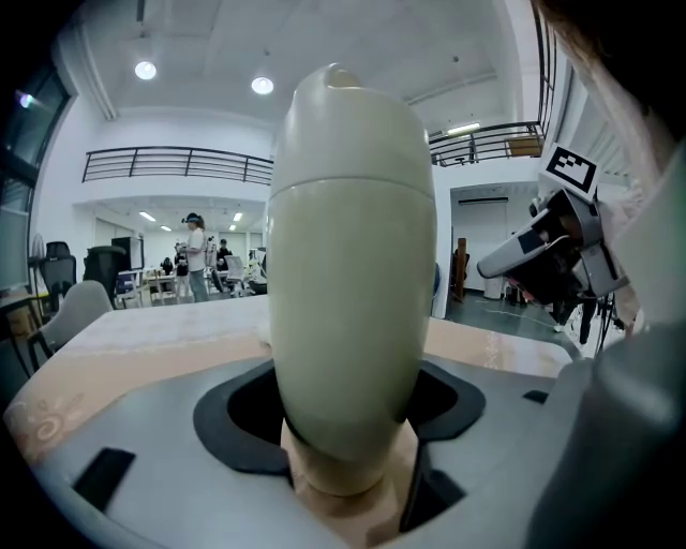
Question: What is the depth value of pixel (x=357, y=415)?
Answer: Depth: 6.1cm.

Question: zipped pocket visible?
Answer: No.

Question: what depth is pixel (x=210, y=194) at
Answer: Approximately 305.2cm.

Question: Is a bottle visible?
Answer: Yes.

